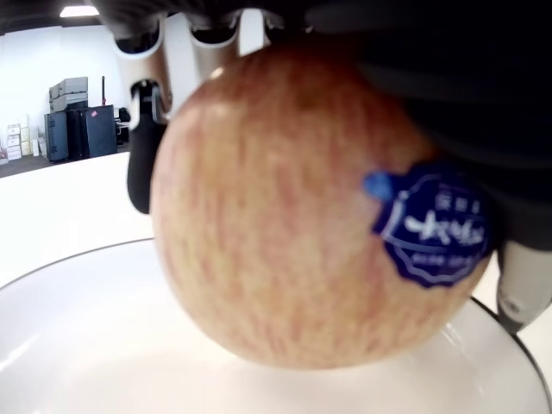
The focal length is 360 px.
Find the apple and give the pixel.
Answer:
(301, 216)

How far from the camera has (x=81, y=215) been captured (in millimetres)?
302

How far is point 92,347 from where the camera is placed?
0.11m

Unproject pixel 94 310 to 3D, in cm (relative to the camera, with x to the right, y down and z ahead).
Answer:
(-7.2, 4.1, 12.6)

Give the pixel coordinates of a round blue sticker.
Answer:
[430, 225]

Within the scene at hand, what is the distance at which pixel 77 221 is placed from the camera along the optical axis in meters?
0.29

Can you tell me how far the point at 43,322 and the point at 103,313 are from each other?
27 mm

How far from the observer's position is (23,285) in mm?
109

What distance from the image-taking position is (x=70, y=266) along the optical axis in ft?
0.42

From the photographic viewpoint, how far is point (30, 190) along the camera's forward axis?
37.7 centimetres

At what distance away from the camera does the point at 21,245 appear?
9.03 inches

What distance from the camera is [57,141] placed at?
2.82m

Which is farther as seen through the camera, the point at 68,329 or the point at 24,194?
the point at 24,194

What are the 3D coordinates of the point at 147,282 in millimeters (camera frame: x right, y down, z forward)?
(-54, 32, 145)

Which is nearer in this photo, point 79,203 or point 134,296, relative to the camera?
point 134,296

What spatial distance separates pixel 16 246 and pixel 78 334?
0.573 ft

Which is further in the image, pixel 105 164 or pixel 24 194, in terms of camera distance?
pixel 105 164

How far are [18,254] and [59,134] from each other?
3.23 m
